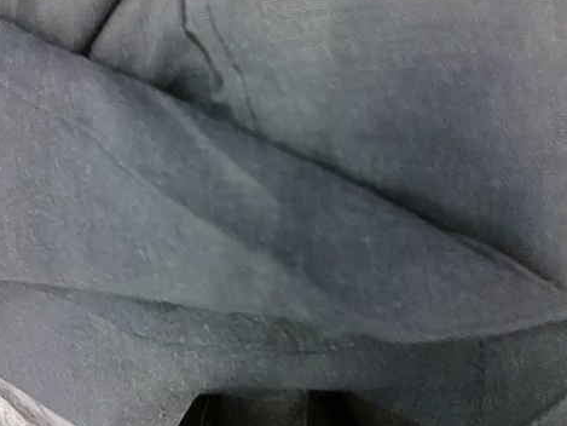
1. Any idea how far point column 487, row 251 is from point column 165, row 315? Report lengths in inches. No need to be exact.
Roughly 3in
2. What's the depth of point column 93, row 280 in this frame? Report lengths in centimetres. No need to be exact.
Roughly 9cm
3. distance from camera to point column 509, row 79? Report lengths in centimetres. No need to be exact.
Roughly 6cm
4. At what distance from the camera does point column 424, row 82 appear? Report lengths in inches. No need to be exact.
Roughly 3in
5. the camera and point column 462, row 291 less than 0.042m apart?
Nope
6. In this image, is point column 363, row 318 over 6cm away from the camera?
Yep
